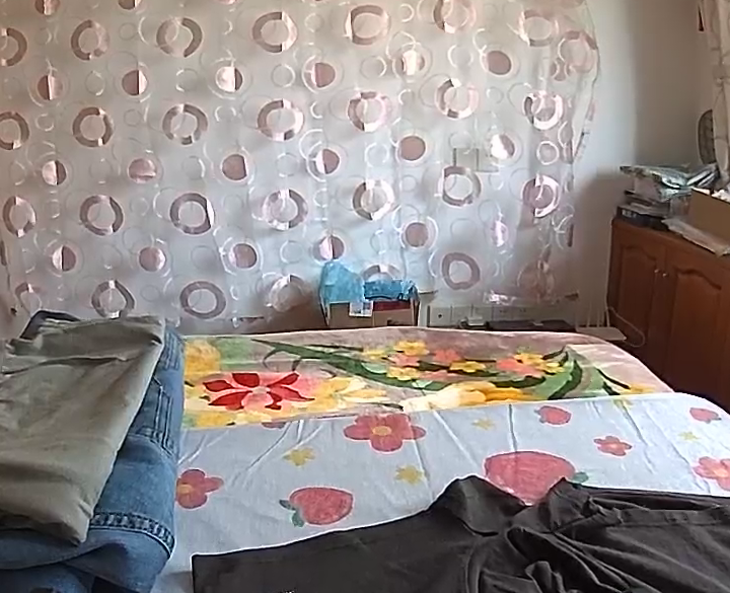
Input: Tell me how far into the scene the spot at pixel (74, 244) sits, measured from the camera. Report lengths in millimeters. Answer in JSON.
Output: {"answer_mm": 1962}
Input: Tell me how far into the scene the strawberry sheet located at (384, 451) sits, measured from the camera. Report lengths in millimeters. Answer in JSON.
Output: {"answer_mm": 472}
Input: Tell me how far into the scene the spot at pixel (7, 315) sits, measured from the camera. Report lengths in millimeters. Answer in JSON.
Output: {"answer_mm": 1980}
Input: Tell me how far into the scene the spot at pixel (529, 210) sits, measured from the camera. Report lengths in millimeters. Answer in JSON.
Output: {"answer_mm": 2120}
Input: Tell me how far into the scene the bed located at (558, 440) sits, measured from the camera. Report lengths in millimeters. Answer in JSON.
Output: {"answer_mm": 487}
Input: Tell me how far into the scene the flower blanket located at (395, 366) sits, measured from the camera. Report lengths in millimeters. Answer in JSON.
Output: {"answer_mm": 1321}
